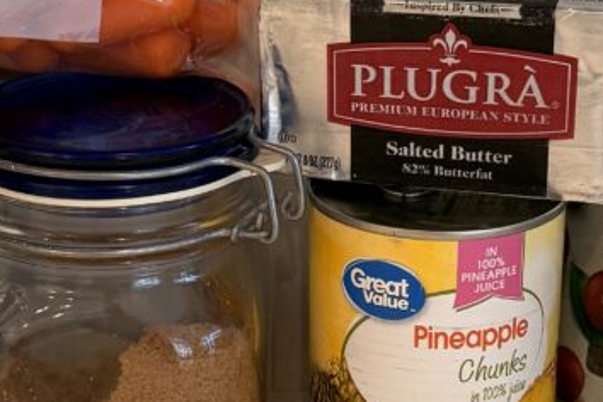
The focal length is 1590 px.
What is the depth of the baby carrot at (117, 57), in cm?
76.4
